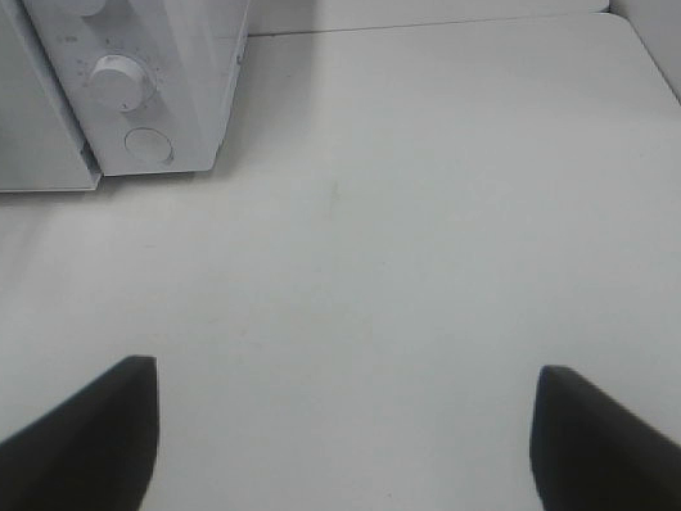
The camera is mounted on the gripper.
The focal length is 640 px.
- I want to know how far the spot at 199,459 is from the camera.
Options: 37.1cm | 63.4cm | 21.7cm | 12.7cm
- 37.1cm
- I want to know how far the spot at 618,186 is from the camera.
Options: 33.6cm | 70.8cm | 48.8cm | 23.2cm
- 48.8cm
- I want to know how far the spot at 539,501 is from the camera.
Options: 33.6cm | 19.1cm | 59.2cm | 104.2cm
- 33.6cm
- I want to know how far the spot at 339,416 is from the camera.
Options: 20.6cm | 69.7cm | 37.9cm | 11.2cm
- 37.9cm
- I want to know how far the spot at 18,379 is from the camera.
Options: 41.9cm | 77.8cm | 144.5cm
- 41.9cm
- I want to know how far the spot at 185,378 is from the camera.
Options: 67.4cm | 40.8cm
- 40.8cm
